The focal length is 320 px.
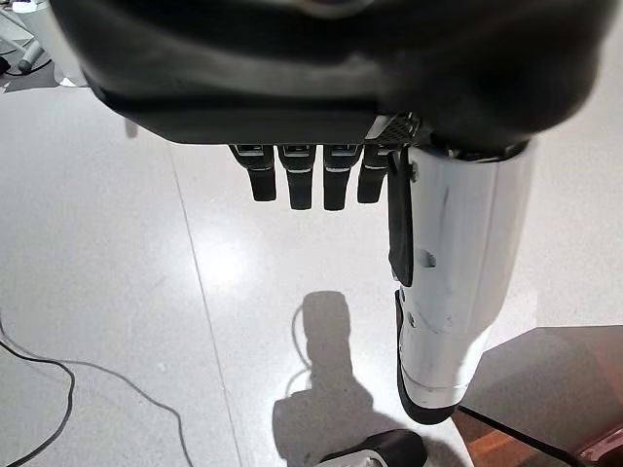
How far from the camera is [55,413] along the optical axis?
516 mm

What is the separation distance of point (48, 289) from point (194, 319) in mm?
293

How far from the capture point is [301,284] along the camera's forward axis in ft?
1.933

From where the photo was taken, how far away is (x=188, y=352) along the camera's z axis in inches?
21.48

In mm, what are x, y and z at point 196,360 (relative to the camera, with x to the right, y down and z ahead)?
(-211, 225, 540)

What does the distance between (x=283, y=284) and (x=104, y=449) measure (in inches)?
14.84

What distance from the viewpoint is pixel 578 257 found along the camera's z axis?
1.868 feet

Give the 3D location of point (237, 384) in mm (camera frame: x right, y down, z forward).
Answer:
(-137, 258, 524)

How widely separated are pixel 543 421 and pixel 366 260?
367 millimetres

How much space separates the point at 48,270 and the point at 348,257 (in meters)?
0.580

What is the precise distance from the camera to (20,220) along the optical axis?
65.1 centimetres

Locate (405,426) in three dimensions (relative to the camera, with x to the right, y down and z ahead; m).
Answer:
(0.134, 0.308, 0.492)

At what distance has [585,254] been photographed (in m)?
0.571

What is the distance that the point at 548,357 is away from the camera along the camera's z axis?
0.511 metres

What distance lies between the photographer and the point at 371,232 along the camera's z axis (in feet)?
2.056

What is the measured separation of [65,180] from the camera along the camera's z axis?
2.250 feet

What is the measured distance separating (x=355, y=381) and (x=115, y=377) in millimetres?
406

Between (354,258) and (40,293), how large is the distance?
59.8cm
